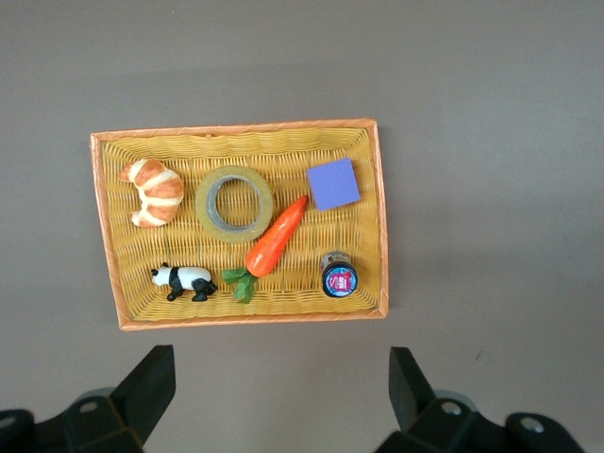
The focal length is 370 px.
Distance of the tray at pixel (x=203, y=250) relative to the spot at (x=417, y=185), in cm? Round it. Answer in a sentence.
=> The direct distance between the spot at (x=417, y=185) and the tray at pixel (x=203, y=250) works out to 35 cm.
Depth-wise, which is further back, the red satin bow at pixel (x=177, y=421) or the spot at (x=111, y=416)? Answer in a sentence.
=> I don't see any red satin bow in this image.
